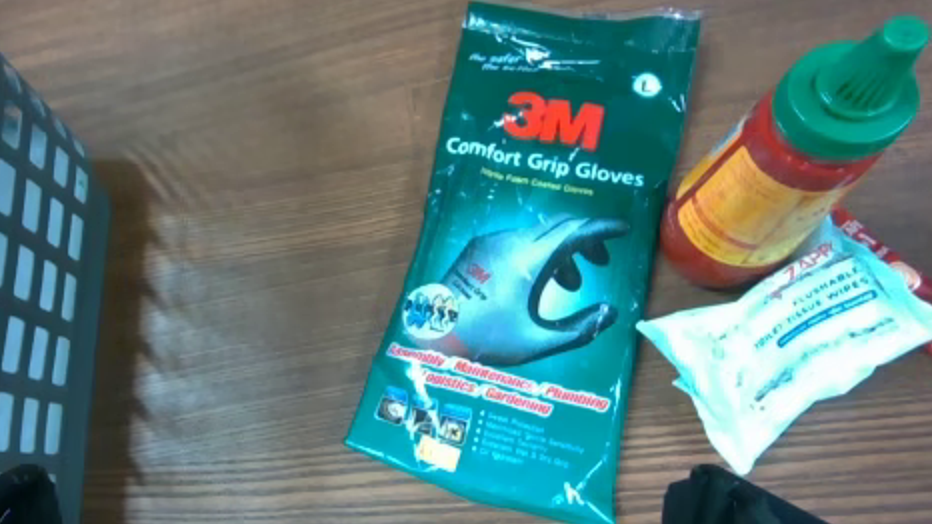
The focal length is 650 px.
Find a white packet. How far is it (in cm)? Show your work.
Position in the image: (775, 351)
Endpoints: (692, 398), (887, 264)
Apparent size = √((887 - 692)² + (398 - 264)²) = 237 px
Real size ≈ 11.1 cm
Depth = focal length · real size / apparent size = 650 · 11.1 / 237 = 30.4 cm
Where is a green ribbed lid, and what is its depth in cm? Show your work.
Position in the image: (845, 101)
Endpoints: (840, 43), (881, 149)
Apparent size = √((881 - 840)² + (149 - 43)²) = 114 px
Real size ≈ 3.9 cm
Depth = focal length · real size / apparent size = 650 · 3.9 / 114 = 22.2 cm
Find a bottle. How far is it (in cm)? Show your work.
Position in the image: (757, 197)
Endpoints: (758, 105), (846, 191)
Apparent size = √((846 - 758)² + (191 - 105)²) = 123 px
Real size ≈ 4.6 cm
Depth = focal length · real size / apparent size = 650 · 4.6 / 123 = 24.3 cm
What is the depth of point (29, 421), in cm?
32.2
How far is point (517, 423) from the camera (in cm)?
33.0
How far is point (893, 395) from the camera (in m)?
0.320
